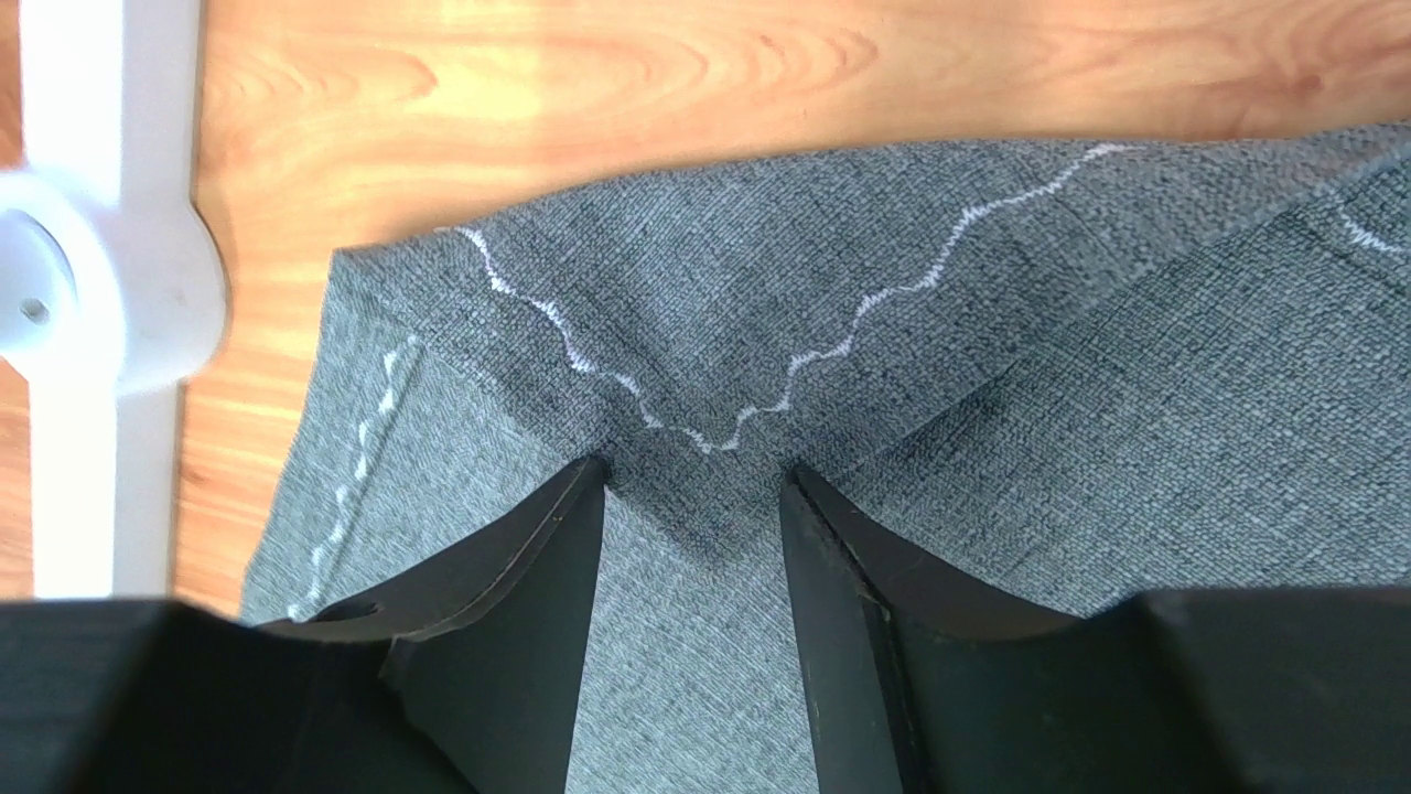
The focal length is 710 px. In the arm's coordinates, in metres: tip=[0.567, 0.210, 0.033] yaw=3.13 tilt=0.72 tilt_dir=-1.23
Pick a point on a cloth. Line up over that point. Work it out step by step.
Cloth: at (1065, 338)
Going straight down, the gripper lands at: (698, 471)
Error right in the picture ≈ 0.069 m
Error up in the picture ≈ 0.031 m
Picture right, in the arm's axes = (cos(yaw), sin(yaw)) = (cos(3.13), sin(3.13)) = (-1.000, 0.012)
Picture up, in the arm's axes = (-sin(yaw), cos(yaw)) = (-0.012, -1.000)
Move = error right × picture right + error up × picture up = 0.069 × (-1.000, 0.012) + 0.031 × (-0.012, -1.000) = (-0.069, -0.030) m
Target = tip + move = (0.567, 0.210) + (-0.069, -0.030) = (0.498, 0.180) m
Distance to move = √((-0.069)² + (-0.030)²) = 0.075 m
Lined up before the move (within 0.02 m)? 0.075 ≥ 0.02, so no
